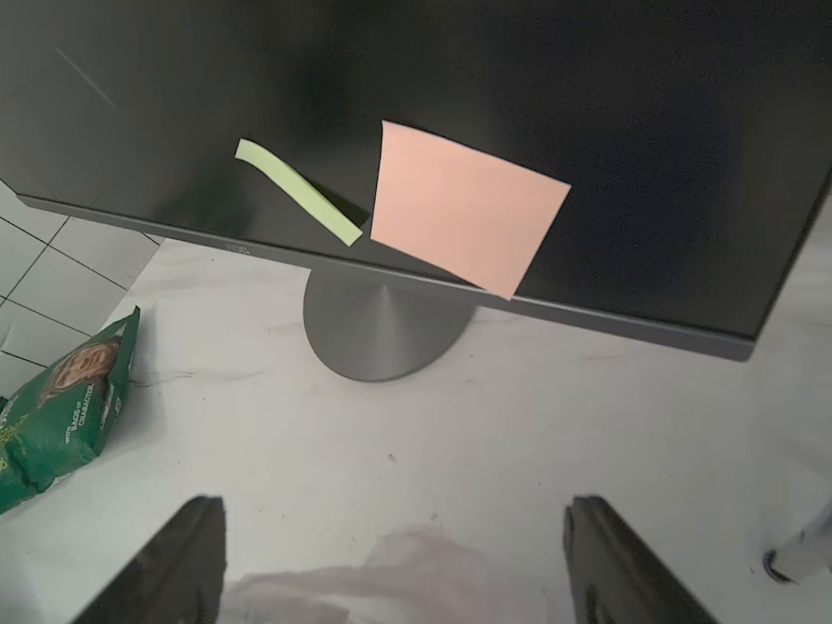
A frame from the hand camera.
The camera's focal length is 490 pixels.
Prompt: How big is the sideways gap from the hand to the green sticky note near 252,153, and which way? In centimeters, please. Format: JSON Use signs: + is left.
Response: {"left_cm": 7.8}

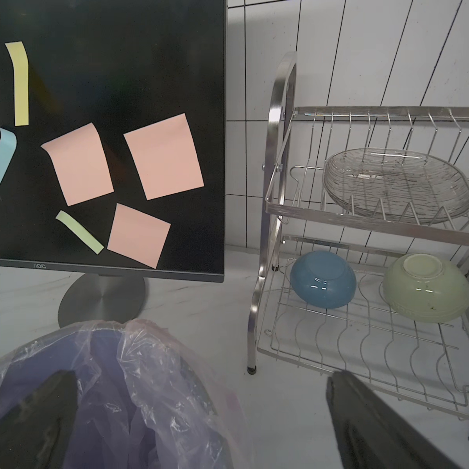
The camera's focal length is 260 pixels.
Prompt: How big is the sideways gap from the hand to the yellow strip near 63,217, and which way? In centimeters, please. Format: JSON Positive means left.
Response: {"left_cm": 20.5}

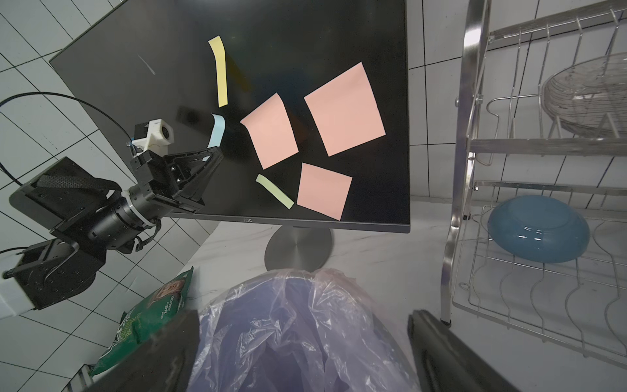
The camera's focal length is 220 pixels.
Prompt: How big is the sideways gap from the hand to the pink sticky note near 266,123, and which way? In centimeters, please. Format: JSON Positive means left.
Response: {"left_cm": 5.9}

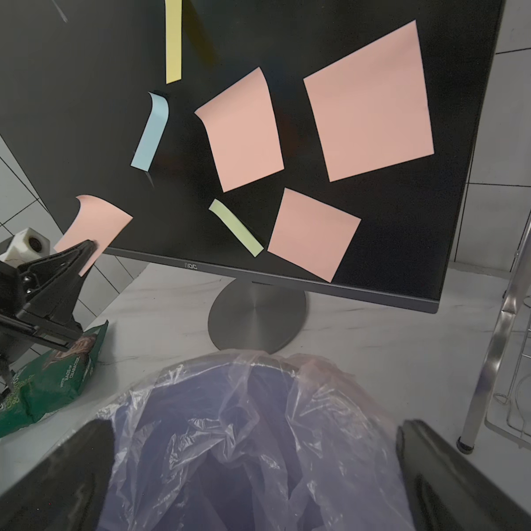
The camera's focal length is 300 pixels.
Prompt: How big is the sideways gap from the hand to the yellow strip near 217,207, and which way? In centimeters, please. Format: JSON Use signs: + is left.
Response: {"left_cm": 5.0}

